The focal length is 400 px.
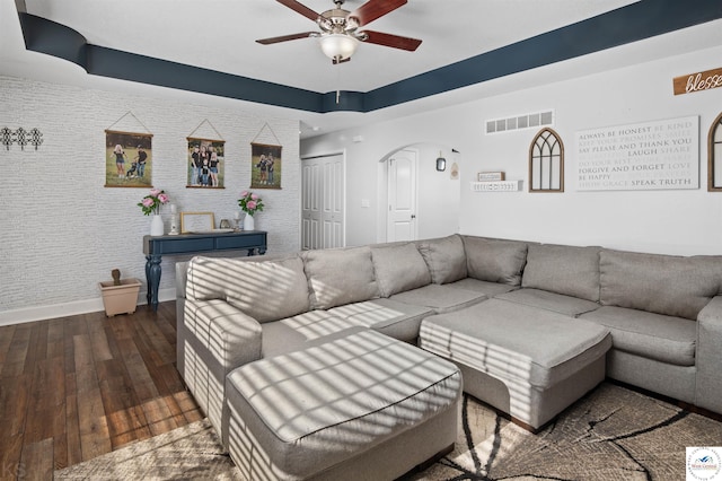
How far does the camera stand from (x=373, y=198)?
19.6 feet

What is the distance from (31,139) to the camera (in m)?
3.94

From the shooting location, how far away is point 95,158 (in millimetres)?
4297

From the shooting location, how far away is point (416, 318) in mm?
2736

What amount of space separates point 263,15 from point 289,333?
2.35 m

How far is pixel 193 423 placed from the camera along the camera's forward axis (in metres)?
2.19

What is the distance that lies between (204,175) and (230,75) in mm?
1298

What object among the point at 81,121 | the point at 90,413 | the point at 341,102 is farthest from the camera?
the point at 341,102

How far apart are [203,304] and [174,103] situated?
11.3ft

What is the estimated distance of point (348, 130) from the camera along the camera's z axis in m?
6.38

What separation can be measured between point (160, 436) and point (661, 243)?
3.79 m

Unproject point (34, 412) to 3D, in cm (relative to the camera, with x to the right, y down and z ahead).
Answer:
(-186, 98, 226)

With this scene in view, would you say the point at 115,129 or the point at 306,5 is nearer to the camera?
the point at 306,5

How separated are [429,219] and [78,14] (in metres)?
5.27

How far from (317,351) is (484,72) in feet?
10.3

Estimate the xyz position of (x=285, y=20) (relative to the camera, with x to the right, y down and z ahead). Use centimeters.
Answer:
(-58, -170, 308)

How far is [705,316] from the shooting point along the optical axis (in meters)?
2.25

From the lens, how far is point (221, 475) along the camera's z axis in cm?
178

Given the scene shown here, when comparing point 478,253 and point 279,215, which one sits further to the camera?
point 279,215

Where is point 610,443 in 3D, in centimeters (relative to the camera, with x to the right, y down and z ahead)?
(129, 104, 204)

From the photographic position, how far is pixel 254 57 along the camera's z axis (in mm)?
3914

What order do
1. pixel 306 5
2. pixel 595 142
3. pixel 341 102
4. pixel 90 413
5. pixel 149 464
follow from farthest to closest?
pixel 341 102 → pixel 595 142 → pixel 306 5 → pixel 90 413 → pixel 149 464

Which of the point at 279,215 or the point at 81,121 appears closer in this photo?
the point at 81,121
